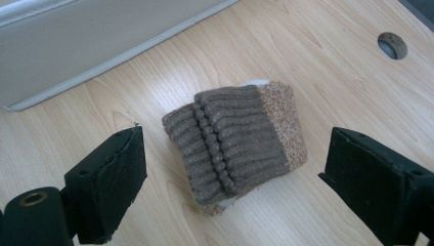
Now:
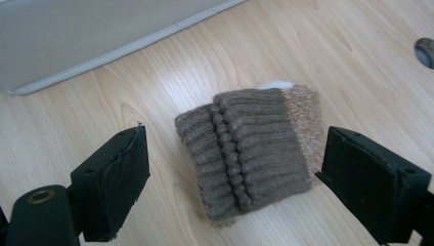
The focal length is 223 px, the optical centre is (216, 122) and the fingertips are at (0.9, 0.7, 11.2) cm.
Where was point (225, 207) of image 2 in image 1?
[212, 191]
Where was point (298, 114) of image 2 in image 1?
[273, 106]
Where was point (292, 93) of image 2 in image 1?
[266, 88]
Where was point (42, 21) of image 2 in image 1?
[36, 40]
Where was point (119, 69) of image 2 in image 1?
[108, 80]
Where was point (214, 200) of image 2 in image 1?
[201, 186]
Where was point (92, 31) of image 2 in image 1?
[82, 47]
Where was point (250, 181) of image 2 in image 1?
[231, 166]
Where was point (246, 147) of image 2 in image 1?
[226, 136]
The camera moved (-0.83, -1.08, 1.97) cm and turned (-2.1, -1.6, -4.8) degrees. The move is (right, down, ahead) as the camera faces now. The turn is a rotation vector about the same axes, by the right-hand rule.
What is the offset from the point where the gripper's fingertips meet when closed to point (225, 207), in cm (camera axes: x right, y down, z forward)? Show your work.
In image 1: (212, 191)
Lens distortion: small
Corrected for the turn = (212, 191) rotated by (2.1, 1.6, 4.8) degrees = (213, 182)
Parallax in y = 182 - 207 = -25 px
Pixels from centre = 182 - 122 = 60 px
Depth = (focal length * move down - pixels from centre * move ahead) / parallax = (223 * (-1.08) - 60 * 1.97) / (-25) = (-240.84 - 118.2) / (-25) = -359.04 / (-25) = 14.4 cm
Right of the camera = (x - centre x) * depth / focal length = (225 - 216) * 14.4 / 223 = 0.6 cm
Down from the camera = (y - centre y) * depth / focal length = (207 - 122) * 14.4 / 223 = 5.5 cm
Offset = (right, down, depth) - fingertips = (0.6, 5.5, 14.4) - (0.9, 0.7, 11.2) = (-0.3, 4.8, 3.2) cm
Would the fingertips close on that exact spot? no
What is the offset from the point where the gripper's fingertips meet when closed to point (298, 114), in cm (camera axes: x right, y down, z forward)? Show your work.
In image 1: (273, 106)
Lens distortion: small
Corrected for the turn = (273, 106) rotated by (2.1, 1.6, 4.8) degrees = (281, 103)
Parallax in x = 281 - 298 = -17 px
Pixels from centre = 281 - 216 = 65 px
Depth = (focal length * move right - pixels from centre * move ahead) / parallax = (223 * (-0.83) - 65 * 1.97) / (-17) = (-185.09 - 128.05) / (-17) = -313.14 / (-17) = 18.4 cm
Right of the camera = (x - centre x) * depth / focal length = (298 - 216) * 18.4 / 223 = 6.8 cm
Down from the camera = (y - centre y) * depth / focal length = (114 - 122) * 18.4 / 223 = -0.7 cm
Offset = (right, down, depth) - fingertips = (6.8, -0.7, 18.4) - (0.9, 0.7, 11.2) = (5.9, -1.4, 7.2) cm
Would the fingertips close on that exact spot? no
